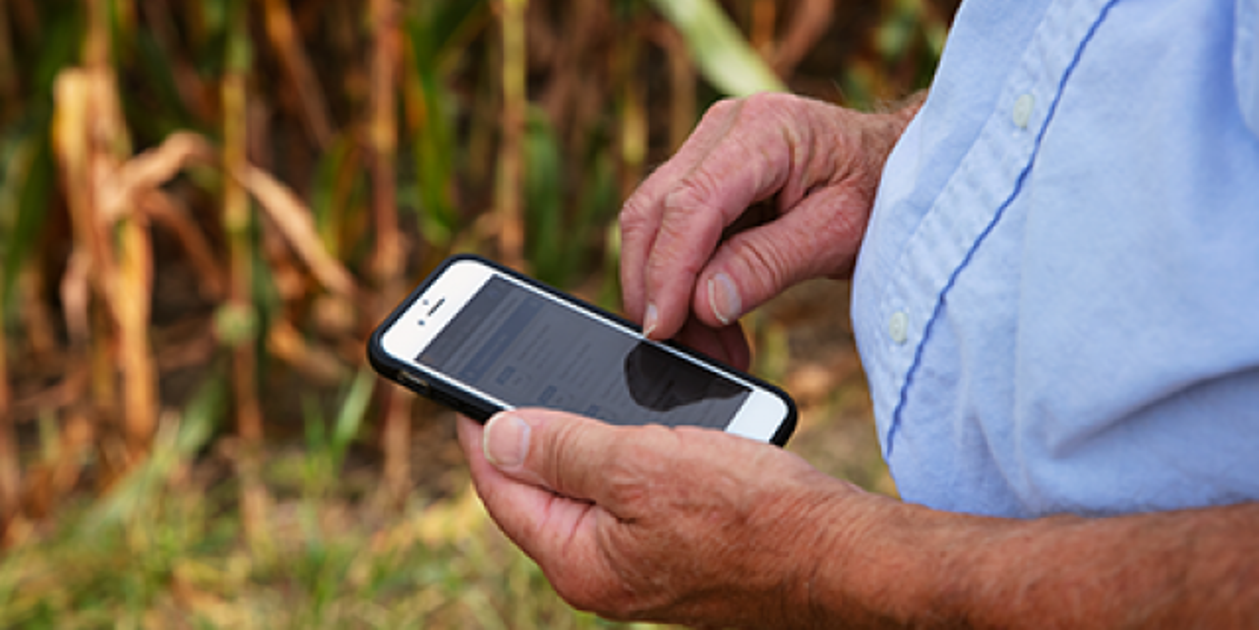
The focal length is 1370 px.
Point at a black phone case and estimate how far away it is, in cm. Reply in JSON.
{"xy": [490, 408], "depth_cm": 42.6}
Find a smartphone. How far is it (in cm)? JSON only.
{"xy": [557, 357], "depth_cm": 44.2}
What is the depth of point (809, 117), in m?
0.449
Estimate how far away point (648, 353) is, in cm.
44.5
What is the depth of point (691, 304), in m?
0.444
